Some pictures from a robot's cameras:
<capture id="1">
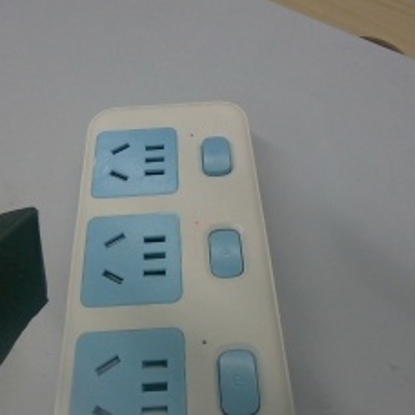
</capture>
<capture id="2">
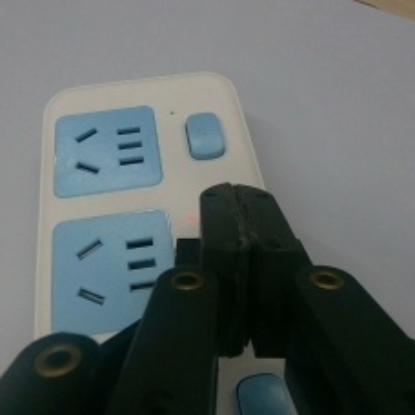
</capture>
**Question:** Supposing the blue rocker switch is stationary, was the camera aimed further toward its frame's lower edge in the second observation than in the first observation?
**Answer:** yes

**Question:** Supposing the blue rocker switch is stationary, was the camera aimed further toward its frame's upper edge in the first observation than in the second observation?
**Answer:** yes

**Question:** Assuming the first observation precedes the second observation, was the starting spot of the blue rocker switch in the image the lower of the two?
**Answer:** yes

